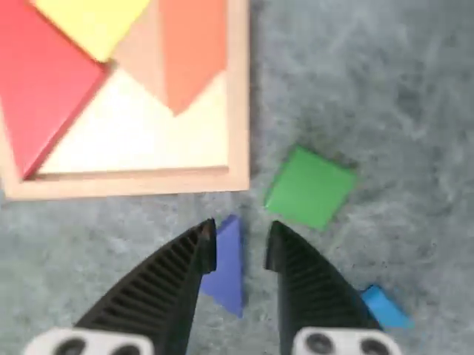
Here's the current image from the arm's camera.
| the green square grasp width | 36 millimeters |
| the green square depth (from camera) | 165 millimeters |
| the dark blue triangle observed depth | 181 millimeters |
